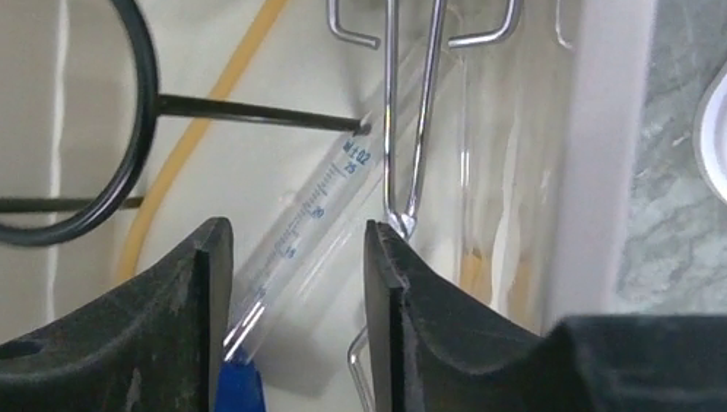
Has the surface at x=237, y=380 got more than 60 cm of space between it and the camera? no
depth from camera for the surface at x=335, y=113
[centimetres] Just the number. 26.3
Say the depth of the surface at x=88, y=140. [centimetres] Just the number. 26.8
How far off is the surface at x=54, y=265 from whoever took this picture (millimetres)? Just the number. 263
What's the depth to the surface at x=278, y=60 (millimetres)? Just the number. 265
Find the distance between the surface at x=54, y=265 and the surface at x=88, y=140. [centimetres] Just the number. 5.5
